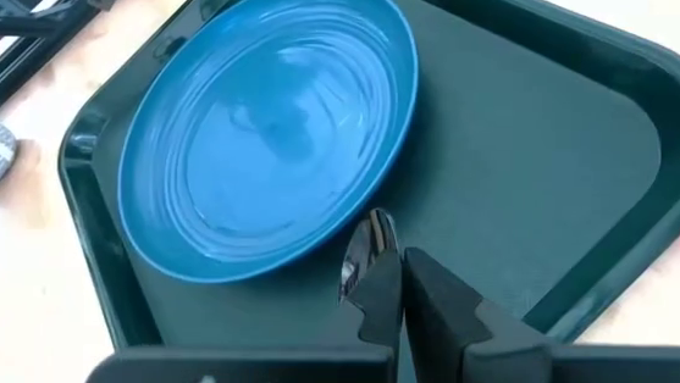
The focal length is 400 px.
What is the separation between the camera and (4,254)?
0.409 metres

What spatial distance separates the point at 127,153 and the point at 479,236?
0.885 feet

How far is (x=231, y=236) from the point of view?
0.863 feet

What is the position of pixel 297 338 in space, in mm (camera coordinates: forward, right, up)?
(230, -25, -86)

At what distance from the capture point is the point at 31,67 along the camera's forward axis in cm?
54.6

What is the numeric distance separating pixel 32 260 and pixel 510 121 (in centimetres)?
43.4

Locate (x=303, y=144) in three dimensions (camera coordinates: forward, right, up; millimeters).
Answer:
(271, -24, 32)

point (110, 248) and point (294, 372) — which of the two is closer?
point (294, 372)

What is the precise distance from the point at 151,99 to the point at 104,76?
192 mm

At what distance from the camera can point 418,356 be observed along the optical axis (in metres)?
0.082

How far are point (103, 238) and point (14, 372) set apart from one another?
133mm

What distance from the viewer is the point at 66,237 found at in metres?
0.375

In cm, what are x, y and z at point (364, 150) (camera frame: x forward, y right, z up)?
(24.1, 1.5, 2.5)

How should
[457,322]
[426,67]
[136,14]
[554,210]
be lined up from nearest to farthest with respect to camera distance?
[457,322]
[554,210]
[426,67]
[136,14]

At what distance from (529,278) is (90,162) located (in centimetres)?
40.4

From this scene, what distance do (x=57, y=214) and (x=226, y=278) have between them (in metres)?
0.273

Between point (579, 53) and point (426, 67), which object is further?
point (426, 67)

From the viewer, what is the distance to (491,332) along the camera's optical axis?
60 mm

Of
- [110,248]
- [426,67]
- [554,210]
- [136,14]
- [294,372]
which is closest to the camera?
[294,372]

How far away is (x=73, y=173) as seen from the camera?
37.9 cm

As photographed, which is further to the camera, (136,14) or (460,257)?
(136,14)

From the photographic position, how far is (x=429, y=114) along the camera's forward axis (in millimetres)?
244

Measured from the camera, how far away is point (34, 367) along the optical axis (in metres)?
0.323
